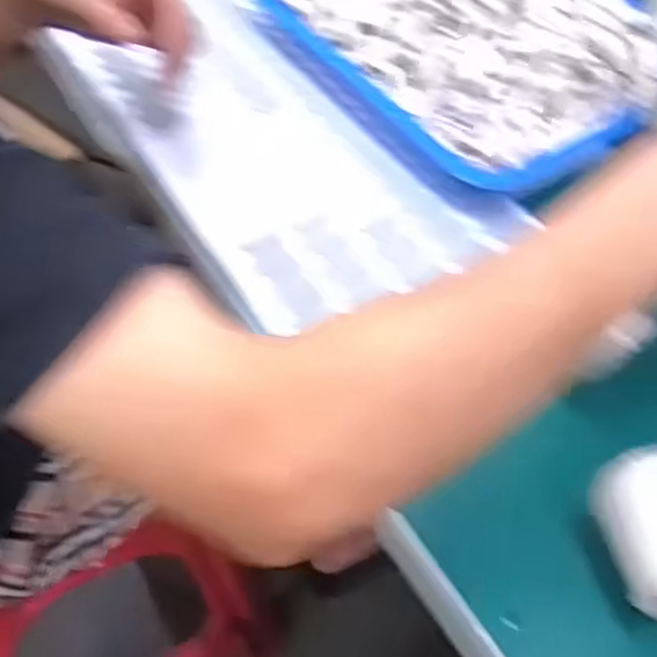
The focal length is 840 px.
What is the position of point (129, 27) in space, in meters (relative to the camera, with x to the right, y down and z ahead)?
(-0.127, -0.193, 0.530)

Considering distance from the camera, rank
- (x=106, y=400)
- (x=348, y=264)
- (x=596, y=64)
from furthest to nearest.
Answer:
(x=596, y=64), (x=348, y=264), (x=106, y=400)

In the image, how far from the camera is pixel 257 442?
1.062ft

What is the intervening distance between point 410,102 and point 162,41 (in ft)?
0.607

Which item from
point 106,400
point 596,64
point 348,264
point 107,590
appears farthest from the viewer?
point 107,590

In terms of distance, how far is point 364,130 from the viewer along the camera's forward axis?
60.9cm

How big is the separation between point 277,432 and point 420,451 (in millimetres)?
57

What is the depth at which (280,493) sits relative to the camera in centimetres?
32.4

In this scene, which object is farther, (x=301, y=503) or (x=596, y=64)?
(x=596, y=64)

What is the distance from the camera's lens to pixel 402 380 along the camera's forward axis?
1.092 feet

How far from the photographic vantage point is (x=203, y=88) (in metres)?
0.649

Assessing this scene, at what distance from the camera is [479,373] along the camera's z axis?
0.335 meters

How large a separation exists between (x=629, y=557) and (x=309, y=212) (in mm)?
305

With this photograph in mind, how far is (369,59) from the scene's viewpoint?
63.5cm

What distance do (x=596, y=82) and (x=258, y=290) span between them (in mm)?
300

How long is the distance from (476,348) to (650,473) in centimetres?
13.1

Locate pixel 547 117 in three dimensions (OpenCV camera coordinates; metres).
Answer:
(0.158, -0.152, 0.591)

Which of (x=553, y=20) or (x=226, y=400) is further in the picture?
(x=553, y=20)

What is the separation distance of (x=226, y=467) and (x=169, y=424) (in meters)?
0.027

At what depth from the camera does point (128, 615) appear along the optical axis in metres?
0.974

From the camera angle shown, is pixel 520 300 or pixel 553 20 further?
pixel 553 20

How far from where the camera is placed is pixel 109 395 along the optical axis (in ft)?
1.005

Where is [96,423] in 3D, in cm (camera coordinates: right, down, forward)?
(-8.2, 3.3, 30.4)
